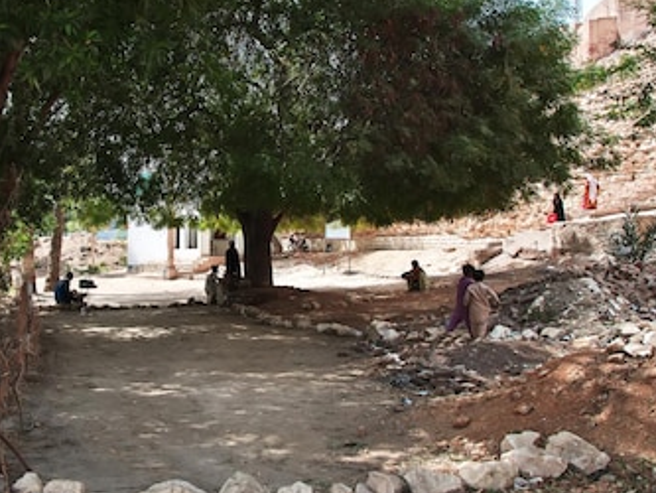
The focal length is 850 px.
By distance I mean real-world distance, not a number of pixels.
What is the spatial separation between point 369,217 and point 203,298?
6518 millimetres

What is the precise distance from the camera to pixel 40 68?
4.43 meters

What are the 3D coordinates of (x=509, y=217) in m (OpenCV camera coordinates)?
(5.99, -0.96, 29.64)

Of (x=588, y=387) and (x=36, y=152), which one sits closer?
(x=588, y=387)

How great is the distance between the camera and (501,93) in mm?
12327

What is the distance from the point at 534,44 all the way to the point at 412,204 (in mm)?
3388

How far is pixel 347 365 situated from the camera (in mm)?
9649

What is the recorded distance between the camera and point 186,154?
13.1 m

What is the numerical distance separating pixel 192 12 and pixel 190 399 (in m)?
3.73

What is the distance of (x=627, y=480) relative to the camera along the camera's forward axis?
5.37 metres

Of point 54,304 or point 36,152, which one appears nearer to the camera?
point 36,152

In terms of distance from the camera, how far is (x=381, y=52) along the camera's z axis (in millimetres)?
11684

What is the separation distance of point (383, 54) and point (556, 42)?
9.46 ft

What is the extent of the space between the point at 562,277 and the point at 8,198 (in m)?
9.18

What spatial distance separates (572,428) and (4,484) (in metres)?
3.75

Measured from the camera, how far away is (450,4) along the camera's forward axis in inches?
446

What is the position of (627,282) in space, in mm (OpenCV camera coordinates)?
(4750, 582, 14443)

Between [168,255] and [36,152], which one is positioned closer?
[36,152]

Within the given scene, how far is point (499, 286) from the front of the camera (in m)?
15.8

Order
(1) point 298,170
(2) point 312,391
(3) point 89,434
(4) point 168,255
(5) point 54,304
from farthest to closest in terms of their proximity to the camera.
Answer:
(4) point 168,255 > (5) point 54,304 > (1) point 298,170 > (2) point 312,391 > (3) point 89,434

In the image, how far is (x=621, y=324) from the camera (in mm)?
11166

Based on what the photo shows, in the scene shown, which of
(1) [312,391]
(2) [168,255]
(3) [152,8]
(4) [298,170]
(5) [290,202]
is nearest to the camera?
(3) [152,8]

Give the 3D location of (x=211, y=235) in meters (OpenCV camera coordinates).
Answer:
(-4.90, -0.46, 35.63)
